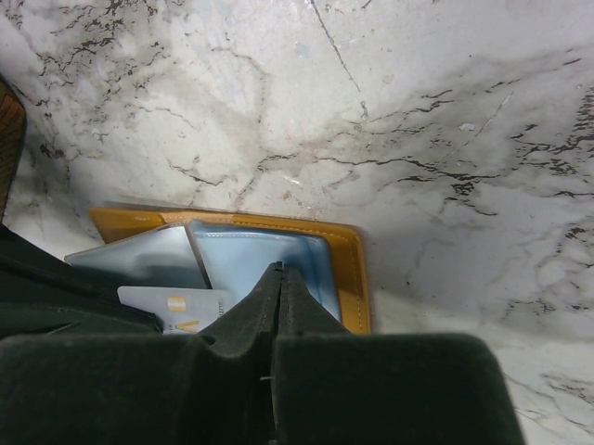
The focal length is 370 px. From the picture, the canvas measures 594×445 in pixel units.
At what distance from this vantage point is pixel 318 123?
11.7cm

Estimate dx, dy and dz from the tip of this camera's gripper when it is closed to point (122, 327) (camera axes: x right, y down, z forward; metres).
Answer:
(-0.080, 0.030, 0.025)

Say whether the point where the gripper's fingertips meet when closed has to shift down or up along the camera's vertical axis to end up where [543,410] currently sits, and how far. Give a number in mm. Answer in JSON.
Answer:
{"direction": "down", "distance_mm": 49}

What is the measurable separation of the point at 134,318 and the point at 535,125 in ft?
0.585

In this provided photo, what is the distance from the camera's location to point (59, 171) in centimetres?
22.0

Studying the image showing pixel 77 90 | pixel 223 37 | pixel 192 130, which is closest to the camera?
pixel 223 37

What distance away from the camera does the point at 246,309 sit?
97 millimetres

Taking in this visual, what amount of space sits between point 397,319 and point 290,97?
94mm

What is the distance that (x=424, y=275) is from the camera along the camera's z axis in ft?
0.418

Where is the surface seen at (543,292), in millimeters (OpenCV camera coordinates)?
(74, 20, 109)

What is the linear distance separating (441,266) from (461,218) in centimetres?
2.0

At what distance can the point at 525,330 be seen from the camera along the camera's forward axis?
0.391 ft

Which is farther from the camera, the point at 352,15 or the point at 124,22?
the point at 124,22

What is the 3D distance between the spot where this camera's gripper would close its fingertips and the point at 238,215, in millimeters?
33

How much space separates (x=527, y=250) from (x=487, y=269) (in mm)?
13

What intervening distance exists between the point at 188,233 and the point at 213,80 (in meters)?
0.074

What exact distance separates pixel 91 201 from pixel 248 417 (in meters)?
0.205

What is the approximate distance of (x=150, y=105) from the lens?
15.0 cm

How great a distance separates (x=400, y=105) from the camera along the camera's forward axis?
0.101m

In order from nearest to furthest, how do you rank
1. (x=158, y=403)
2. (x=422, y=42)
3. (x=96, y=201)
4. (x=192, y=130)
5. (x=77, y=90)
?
(x=158, y=403), (x=422, y=42), (x=192, y=130), (x=77, y=90), (x=96, y=201)

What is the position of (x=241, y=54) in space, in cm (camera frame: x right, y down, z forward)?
(-1.9, -5.5, 11.7)

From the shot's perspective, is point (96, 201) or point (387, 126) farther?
point (96, 201)

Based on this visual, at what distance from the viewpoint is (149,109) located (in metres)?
0.152

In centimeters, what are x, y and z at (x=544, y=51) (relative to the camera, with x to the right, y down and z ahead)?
(5.4, -3.9, 8.0)

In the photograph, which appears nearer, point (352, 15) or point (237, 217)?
point (352, 15)

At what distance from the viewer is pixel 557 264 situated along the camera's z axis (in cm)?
10.3

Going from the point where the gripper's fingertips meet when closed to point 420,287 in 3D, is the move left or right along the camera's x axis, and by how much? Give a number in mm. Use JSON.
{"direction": "right", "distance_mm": 50}
